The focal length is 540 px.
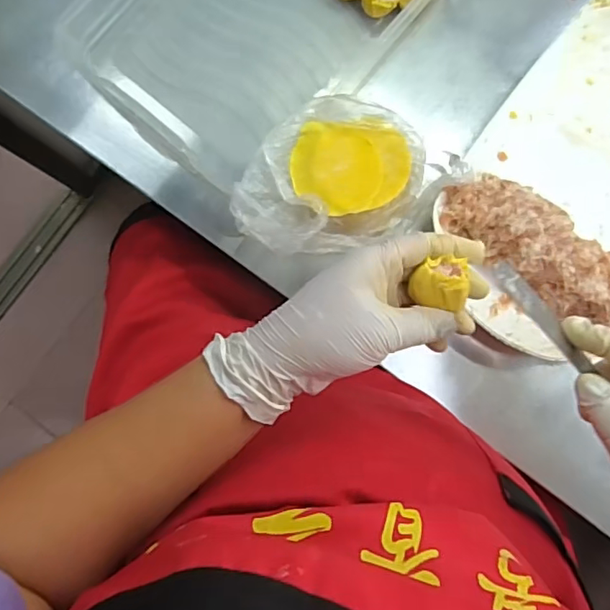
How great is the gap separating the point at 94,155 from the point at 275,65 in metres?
0.186

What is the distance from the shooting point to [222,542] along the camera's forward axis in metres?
0.227

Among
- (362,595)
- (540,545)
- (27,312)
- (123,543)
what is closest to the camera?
(362,595)

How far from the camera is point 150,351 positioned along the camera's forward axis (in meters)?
0.489

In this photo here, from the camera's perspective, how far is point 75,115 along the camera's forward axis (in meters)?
0.488

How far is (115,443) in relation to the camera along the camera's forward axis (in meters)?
0.292

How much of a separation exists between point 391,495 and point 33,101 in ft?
1.496

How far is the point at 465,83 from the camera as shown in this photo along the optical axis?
48.6 cm

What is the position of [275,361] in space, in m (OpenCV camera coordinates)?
(-0.015, 0.030, 0.292)

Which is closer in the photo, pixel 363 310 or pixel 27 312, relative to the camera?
pixel 363 310

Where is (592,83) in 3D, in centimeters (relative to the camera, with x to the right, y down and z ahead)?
(26.5, -20.4, 47.7)

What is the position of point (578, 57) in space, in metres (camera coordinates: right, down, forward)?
(0.253, -0.229, 0.479)

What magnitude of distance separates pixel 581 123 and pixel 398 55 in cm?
17.8

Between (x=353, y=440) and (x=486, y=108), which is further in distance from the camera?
(x=486, y=108)

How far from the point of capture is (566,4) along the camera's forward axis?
1.608 feet

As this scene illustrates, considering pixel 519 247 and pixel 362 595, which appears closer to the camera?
pixel 362 595

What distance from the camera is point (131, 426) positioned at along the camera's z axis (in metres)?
0.296

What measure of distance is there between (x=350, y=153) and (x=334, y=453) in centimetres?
23.3

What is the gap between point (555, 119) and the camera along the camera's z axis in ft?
1.552

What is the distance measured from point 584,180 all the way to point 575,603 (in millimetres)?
340

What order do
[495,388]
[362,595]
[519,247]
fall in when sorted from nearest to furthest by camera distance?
[362,595] < [519,247] < [495,388]

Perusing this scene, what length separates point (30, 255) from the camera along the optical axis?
4.430 ft

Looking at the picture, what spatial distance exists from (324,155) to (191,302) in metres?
0.183
